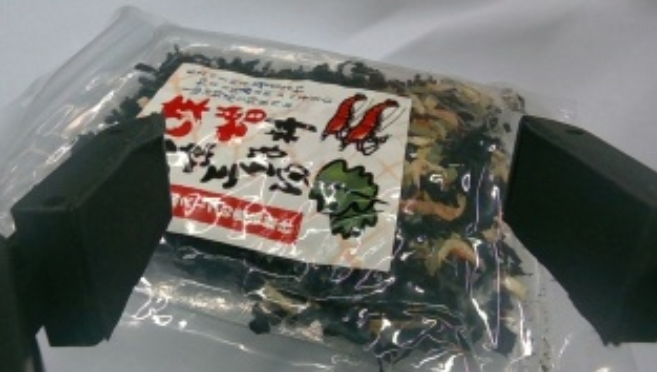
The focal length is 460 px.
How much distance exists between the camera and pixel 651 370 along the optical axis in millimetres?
172

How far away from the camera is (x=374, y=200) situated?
177mm

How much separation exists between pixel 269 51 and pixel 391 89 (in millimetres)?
78

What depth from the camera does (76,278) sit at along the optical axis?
0.07 metres

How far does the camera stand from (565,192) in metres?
0.09

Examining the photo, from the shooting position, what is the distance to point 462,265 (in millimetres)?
171

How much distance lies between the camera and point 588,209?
8.0cm

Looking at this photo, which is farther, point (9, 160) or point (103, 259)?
point (9, 160)

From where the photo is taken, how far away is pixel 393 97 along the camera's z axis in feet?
0.73

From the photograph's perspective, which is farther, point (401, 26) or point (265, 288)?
point (401, 26)

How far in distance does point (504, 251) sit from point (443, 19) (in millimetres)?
195

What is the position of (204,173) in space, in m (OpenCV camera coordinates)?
(-0.051, -0.005, 0.185)

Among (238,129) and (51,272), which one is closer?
(51,272)

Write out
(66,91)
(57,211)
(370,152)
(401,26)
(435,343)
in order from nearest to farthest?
(57,211) → (435,343) → (370,152) → (66,91) → (401,26)

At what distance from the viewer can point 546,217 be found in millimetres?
90

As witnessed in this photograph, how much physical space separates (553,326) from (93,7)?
0.32 meters

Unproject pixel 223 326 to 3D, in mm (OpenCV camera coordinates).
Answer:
(-36, 48, 156)

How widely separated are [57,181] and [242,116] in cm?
13.5

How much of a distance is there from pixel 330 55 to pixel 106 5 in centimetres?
16.3

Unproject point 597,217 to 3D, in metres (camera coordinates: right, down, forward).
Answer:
(0.045, 0.005, 0.079)

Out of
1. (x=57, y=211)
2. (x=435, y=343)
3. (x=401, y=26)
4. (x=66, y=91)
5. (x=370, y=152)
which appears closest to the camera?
(x=57, y=211)

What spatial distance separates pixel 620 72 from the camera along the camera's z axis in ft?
0.95

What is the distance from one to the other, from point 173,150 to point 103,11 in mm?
165
